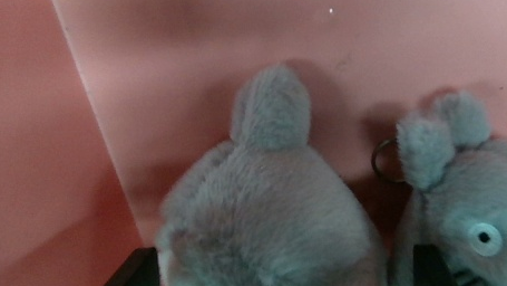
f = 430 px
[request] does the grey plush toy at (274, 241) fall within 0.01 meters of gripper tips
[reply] no
